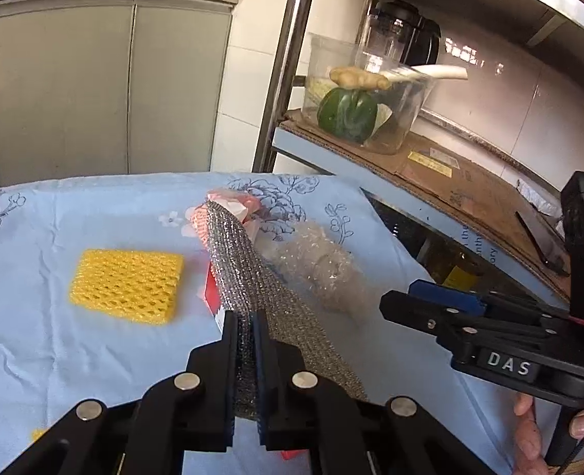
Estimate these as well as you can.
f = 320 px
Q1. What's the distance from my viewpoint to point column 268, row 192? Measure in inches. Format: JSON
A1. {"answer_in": 14.2}

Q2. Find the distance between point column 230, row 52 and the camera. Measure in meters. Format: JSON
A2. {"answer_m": 0.933}

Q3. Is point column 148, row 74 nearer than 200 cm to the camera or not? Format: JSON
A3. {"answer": true}

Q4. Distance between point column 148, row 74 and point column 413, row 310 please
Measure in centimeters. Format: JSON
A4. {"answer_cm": 86.8}

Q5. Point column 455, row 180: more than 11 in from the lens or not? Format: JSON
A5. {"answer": true}

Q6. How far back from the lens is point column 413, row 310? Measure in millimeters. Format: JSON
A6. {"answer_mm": 176}

